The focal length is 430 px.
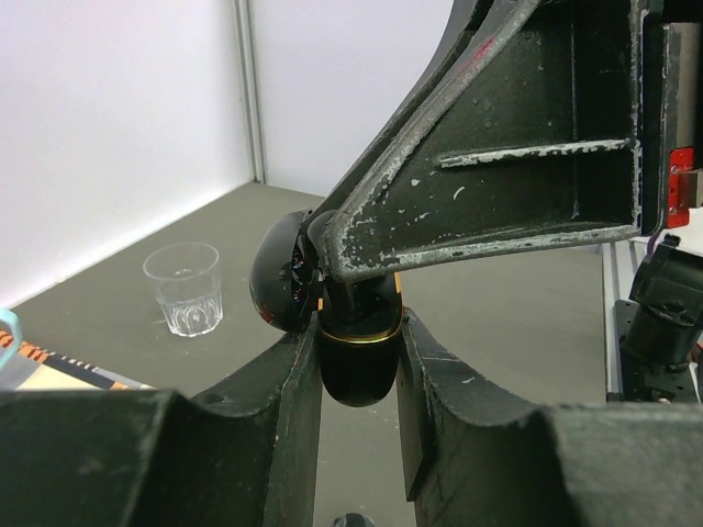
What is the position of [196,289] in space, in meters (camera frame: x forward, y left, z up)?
(0.484, 0.182, -0.028)

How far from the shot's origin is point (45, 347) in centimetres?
49.4

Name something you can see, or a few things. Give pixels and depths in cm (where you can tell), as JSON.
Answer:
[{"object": "black charging case", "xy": [357, 368], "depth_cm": 11.5}, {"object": "clear glass", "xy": [185, 288]}]

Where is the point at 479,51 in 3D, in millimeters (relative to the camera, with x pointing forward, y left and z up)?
(101, -29, 51)

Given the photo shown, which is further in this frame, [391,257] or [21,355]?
[21,355]

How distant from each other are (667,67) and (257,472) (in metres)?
0.120

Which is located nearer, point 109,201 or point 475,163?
point 475,163

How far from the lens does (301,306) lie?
0.107 metres

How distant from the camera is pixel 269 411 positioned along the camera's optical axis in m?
0.066

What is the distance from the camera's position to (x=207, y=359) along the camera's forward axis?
0.483 m

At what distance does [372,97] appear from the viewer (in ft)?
2.629

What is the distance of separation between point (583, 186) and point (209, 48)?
845 mm

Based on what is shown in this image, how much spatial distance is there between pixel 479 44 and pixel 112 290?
2.035ft

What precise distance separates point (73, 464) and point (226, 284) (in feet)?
1.972

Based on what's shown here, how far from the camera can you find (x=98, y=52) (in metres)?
0.610

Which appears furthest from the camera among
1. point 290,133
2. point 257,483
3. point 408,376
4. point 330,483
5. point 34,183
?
point 290,133

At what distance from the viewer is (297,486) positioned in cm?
8.5

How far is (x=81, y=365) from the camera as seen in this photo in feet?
1.526
